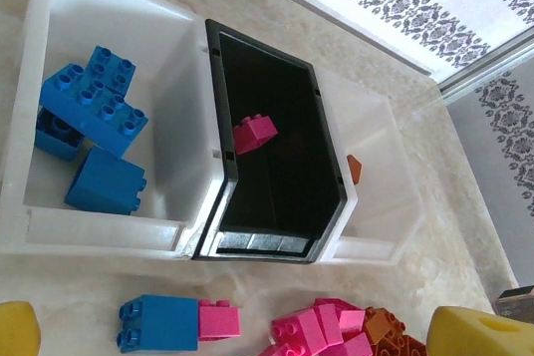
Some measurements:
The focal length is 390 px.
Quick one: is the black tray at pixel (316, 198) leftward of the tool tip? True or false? False
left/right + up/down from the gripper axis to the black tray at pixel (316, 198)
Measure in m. Right by 0.071 metres; down by 0.088 metres.
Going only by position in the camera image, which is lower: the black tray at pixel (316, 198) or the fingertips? The fingertips.
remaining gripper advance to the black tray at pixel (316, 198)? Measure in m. 0.225 metres.
